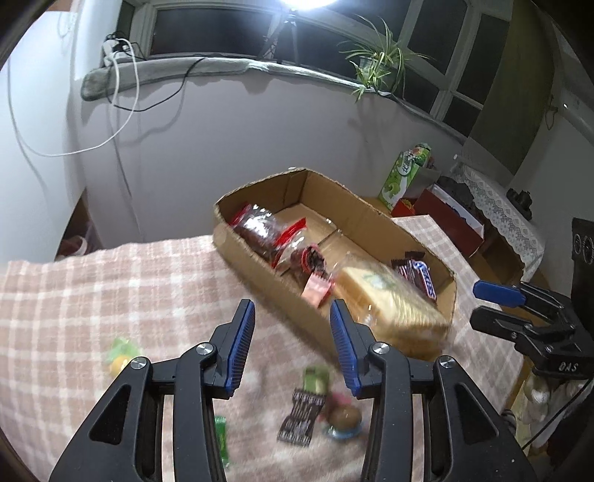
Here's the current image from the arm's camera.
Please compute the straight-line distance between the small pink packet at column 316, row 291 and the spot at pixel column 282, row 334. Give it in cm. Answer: 5.3 centimeters.
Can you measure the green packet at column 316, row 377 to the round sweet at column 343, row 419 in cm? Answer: 4.6 centimeters.
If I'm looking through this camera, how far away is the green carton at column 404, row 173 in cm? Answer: 78.6 centimeters.
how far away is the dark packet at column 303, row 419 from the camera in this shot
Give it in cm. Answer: 14.1 centimeters.
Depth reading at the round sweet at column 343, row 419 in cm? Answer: 14.3 centimeters.
